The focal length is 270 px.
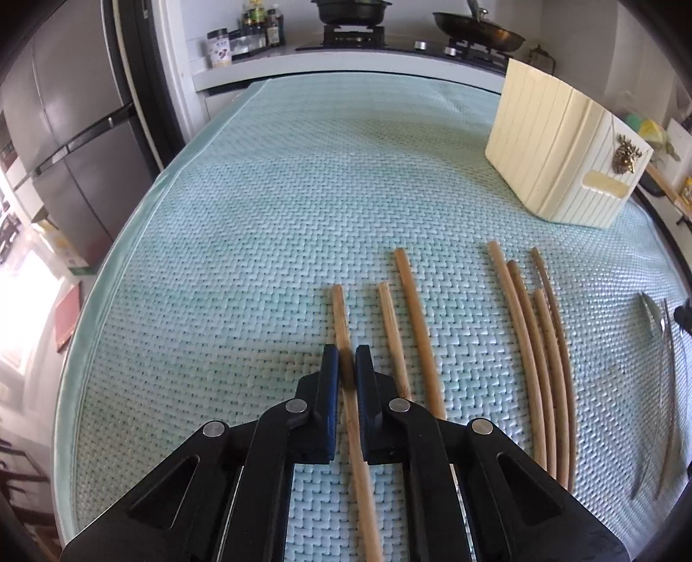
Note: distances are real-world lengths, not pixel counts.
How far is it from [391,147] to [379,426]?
0.253 metres

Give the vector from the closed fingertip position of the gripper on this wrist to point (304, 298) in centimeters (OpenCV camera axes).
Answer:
(-2.1, -2.8, 1.5)

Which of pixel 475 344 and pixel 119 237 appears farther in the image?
pixel 119 237

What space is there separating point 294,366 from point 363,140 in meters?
0.234

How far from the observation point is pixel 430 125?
0.288 m

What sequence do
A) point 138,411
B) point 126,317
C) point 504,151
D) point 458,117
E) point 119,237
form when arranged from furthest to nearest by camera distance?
point 458,117 > point 504,151 > point 119,237 > point 126,317 > point 138,411

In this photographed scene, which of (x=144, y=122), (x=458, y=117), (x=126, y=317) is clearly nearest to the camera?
(x=126, y=317)

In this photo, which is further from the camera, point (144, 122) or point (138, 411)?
point (144, 122)

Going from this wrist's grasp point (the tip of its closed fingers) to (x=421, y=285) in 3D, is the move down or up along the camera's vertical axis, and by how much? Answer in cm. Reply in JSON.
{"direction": "up", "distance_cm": 3.5}

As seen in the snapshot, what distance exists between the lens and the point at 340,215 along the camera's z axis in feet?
0.602

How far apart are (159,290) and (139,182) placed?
2.468 feet

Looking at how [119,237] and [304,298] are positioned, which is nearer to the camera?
[304,298]

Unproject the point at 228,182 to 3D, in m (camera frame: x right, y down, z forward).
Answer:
(-0.105, -0.094, 0.214)

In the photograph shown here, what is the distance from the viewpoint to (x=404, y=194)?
0.199 metres

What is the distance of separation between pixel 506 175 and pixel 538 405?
0.213m

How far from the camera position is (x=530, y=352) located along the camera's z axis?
120 mm

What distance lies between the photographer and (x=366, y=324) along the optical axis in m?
0.137

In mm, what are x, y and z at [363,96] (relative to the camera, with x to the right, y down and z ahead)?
(31, -304, 351)

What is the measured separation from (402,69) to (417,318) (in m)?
0.603

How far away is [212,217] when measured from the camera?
18.7 centimetres

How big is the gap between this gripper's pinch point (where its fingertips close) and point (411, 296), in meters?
0.048

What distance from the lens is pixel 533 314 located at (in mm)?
134

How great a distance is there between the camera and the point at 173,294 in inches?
5.80

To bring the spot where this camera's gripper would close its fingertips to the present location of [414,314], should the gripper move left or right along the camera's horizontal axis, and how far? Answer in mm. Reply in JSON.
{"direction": "right", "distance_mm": 37}

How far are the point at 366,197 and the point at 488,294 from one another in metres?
0.113

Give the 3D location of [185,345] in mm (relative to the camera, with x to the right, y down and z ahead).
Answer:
(-89, 34, 129)

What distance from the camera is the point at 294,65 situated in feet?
1.449
